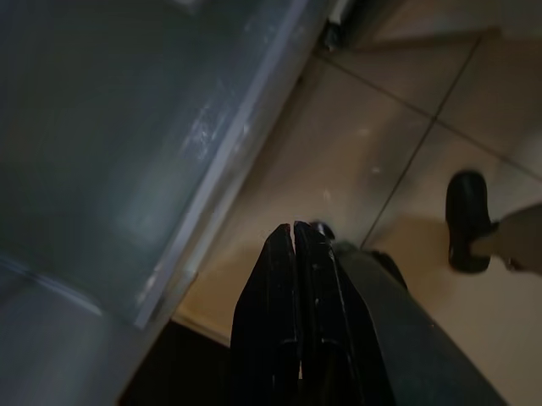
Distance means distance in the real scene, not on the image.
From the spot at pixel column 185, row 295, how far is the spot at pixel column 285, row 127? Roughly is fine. 39 centimetres.
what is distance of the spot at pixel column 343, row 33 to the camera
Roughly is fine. 59 centimetres.
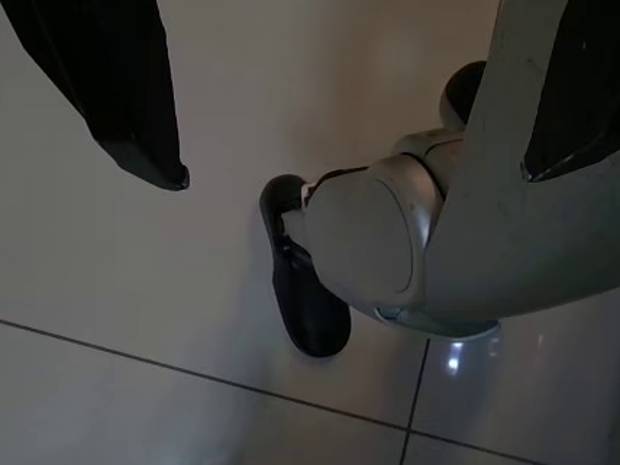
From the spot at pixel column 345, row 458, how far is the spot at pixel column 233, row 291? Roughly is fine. 22 centimetres.
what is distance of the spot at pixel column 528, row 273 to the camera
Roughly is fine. 21 centimetres.
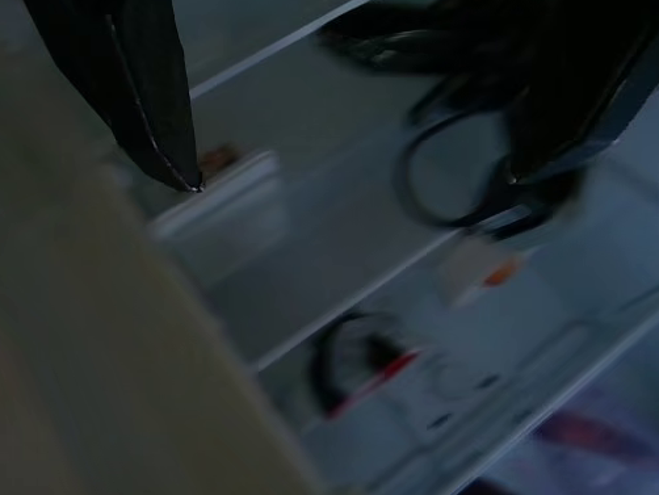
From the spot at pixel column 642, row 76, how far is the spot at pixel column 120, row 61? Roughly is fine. 7 centimetres.
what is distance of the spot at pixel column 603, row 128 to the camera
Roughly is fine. 9 centimetres.
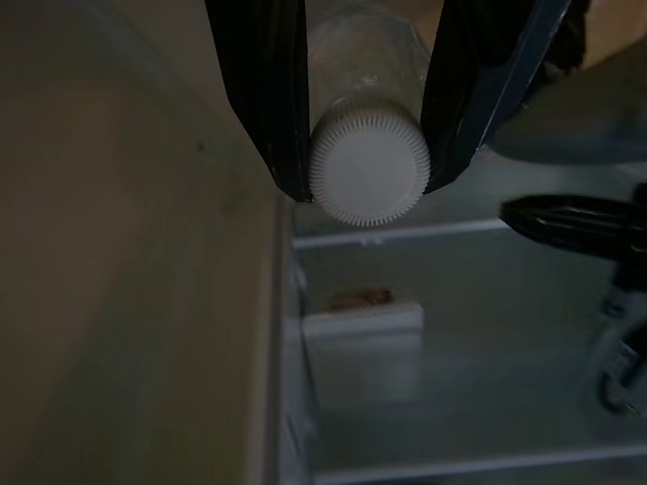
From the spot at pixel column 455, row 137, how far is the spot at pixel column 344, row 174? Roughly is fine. 2 centimetres.
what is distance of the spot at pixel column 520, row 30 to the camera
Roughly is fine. 6 centimetres.
